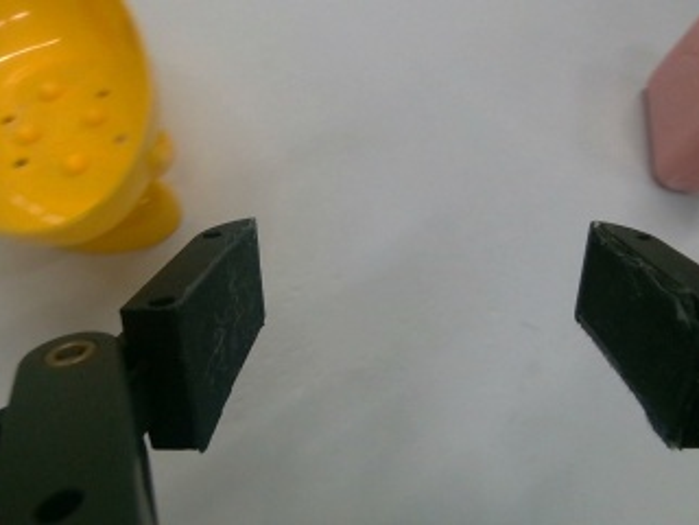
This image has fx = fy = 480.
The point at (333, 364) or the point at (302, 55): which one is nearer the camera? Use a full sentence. The nearer to the camera, of the point at (333, 364) and the point at (302, 55), is the point at (333, 364).
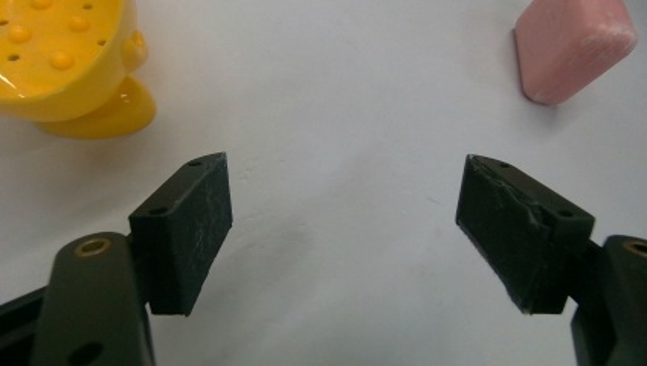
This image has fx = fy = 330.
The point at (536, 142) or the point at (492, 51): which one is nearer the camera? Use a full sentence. The nearer to the camera, of the point at (536, 142) and the point at (492, 51), is the point at (536, 142).
